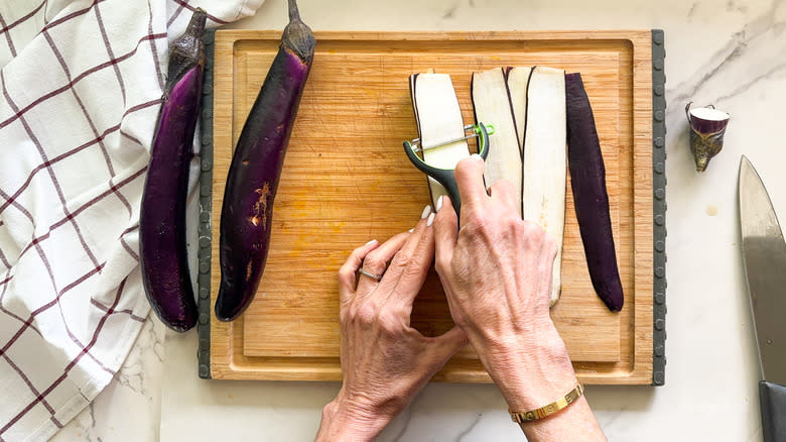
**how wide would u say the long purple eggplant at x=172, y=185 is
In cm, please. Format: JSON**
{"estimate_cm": 3.7}

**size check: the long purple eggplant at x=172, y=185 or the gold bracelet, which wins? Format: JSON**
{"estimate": "long purple eggplant"}

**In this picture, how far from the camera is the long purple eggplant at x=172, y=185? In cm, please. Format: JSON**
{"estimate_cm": 67.5}

